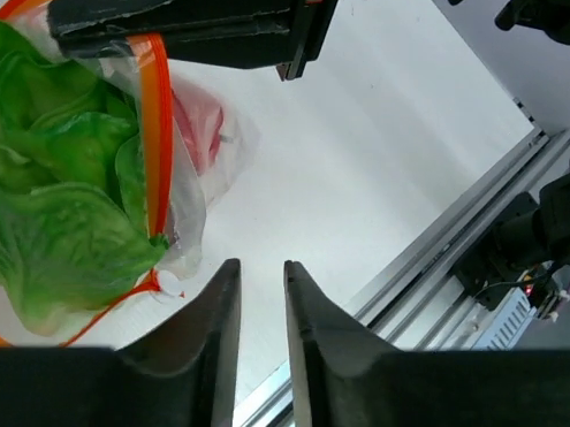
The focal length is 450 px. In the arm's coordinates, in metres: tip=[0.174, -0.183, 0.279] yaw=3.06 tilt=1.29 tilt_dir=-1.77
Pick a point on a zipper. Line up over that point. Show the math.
Zipper: pixel (164, 128)
Where the gripper would land: (147, 350)
Offset right in the picture: about -0.038 m (as if seen from straight overhead; perspective puts the point's pixel right of the landing spot)
Offset up in the picture: about 0.048 m
Picture right, in the arm's axes = (cos(yaw), sin(yaw)) = (cos(3.06), sin(3.06)) = (-0.997, 0.082)
Picture up, in the arm's axes = (-sin(yaw), cos(yaw)) = (-0.082, -0.997)
Move = offset right * picture right + offset up * picture up = -0.038 * (-0.997, 0.082) + 0.048 * (-0.082, -0.997) = (0.034, -0.051) m
Goal = tip + move = (0.174, -0.183) + (0.034, -0.051) = (0.208, -0.234) m
Distance to move = sqrt(0.034^2 + (-0.051)^2) = 0.061 m
Lined up before the move (within 0.02 m)? 0.061 >= 0.02, so no
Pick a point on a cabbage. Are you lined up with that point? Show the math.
Cabbage: pixel (17, 185)
Where the gripper would land: (147, 350)
Offset right in the picture: about -0.084 m
Offset up in the picture: about 0.031 m
Picture right, in the arm's axes = (cos(yaw), sin(yaw)) = (cos(3.06), sin(3.06)) = (-0.997, 0.082)
Picture up, in the arm's axes = (-sin(yaw), cos(yaw)) = (-0.082, -0.997)
Move = offset right * picture right + offset up * picture up = -0.084 * (-0.997, 0.082) + 0.031 * (-0.082, -0.997) = (0.081, -0.038) m
Goal = tip + move = (0.174, -0.183) + (0.081, -0.038) = (0.255, -0.221) m
Distance to move = sqrt(0.081^2 + (-0.038)^2) = 0.089 m
Lined up (within 0.02 m)? 0.089 >= 0.02, so no
